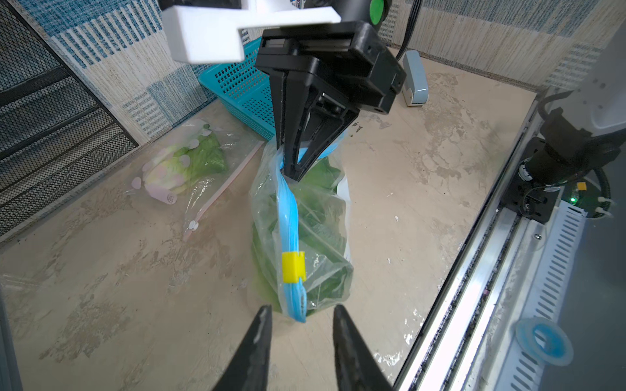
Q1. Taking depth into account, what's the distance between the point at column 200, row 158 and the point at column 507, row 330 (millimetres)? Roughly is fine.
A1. roughly 574 mm

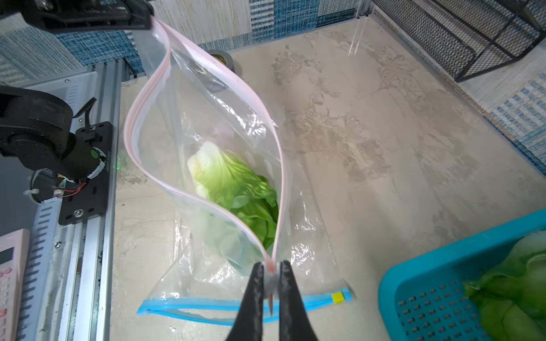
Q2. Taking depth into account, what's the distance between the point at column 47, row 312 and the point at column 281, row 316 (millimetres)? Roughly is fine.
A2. roughly 400 mm

